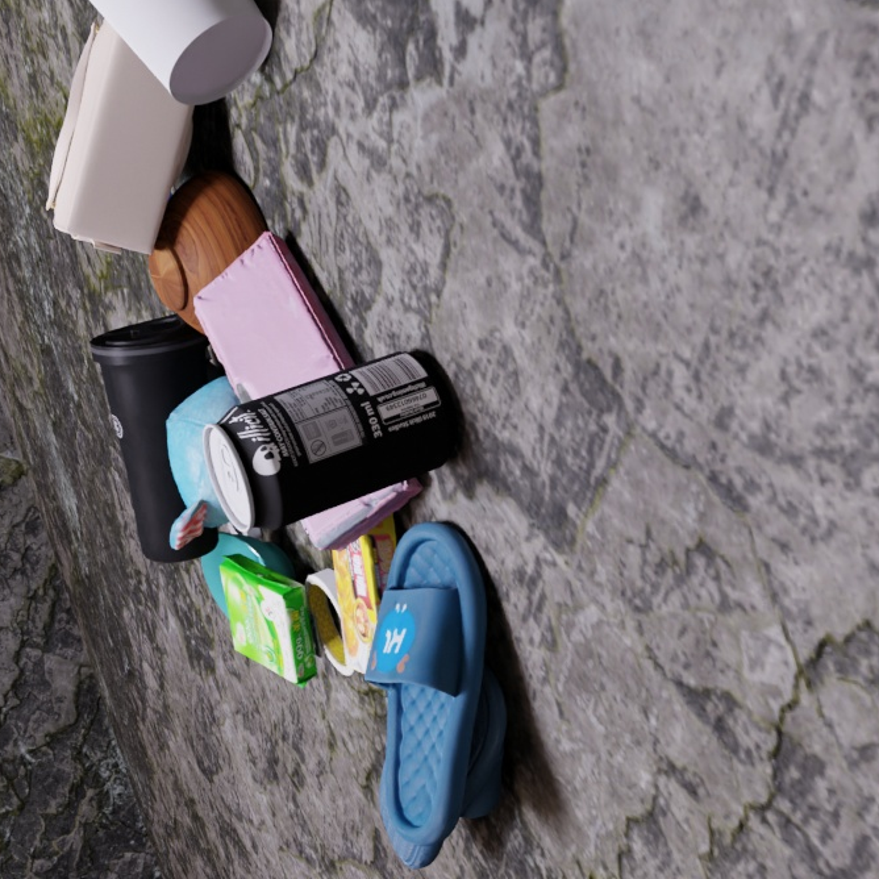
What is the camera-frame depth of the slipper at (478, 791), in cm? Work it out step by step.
Opposite edges: (432, 690), (416, 869)
Real size across the view ≈ 13.2 cm
Size in the image = √((432 - 416)² + (869 - 690)²) = 180 px
Focal length ≈ 1210 px
Depth = focal length × real size / size in the image = 1210 × 13.2 / 180 = 88.7 cm
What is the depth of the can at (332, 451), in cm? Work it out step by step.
Opposite edges: (212, 484), (456, 396)
Real size across the view ≈ 16.3 cm
Size in the image = √((456 - 212)² + (484 - 396)²) = 259 px
Depth = focal length × real size / size in the image = 1210 × 16.3 / 259 = 76.2 cm
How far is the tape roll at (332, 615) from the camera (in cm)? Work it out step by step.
Opposite edges: (318, 570), (345, 676)
Real size across the view ≈ 9.6 cm
Size in the image = √((345 - 318)² + (676 - 570)²) = 109 px
Depth = focal length × real size / size in the image = 1210 × 9.6 / 109 = 106.6 cm
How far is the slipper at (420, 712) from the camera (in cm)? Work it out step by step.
Opposite edges: (424, 522), (424, 851)
Real size across the view ≈ 22.1 cm
Size in the image = 851 - 522 = 329 px
Depth = focal length × real size / size in the image = 1210 × 22.1 / 329 = 81.3 cm
